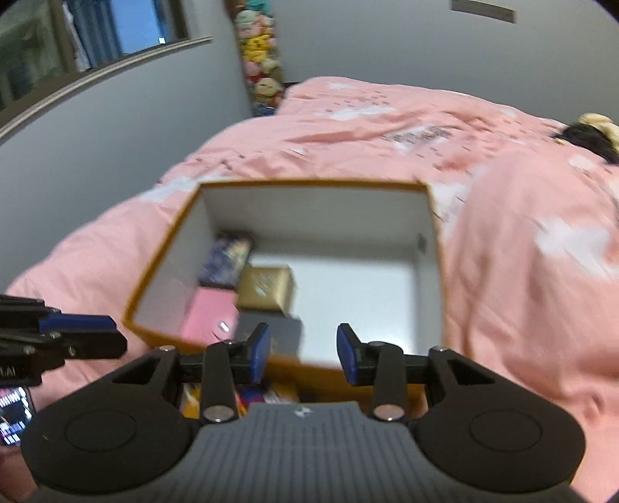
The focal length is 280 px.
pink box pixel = (210, 314)
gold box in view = true
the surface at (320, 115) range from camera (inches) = 30
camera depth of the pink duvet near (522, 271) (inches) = 9
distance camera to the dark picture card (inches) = 15
